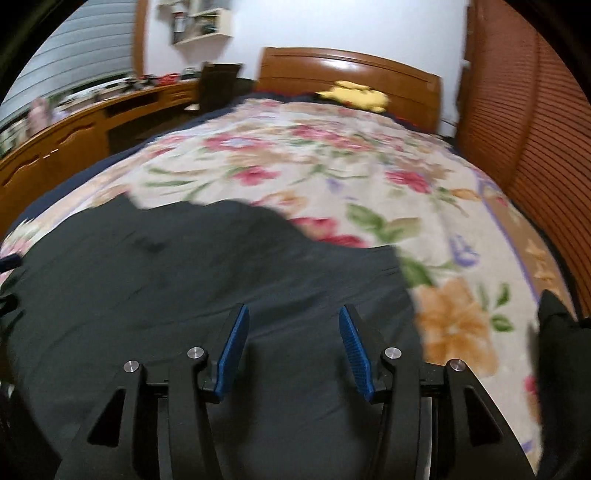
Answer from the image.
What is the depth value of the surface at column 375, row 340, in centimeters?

around 8.1 centimeters

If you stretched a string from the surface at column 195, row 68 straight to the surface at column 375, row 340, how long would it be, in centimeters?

around 249.7 centimeters

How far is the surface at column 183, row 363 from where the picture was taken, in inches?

around 2.5 inches

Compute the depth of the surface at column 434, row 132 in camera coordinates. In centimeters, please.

around 135.4 centimeters

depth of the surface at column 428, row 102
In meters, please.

around 1.258 meters

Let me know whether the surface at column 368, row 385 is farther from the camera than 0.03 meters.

yes

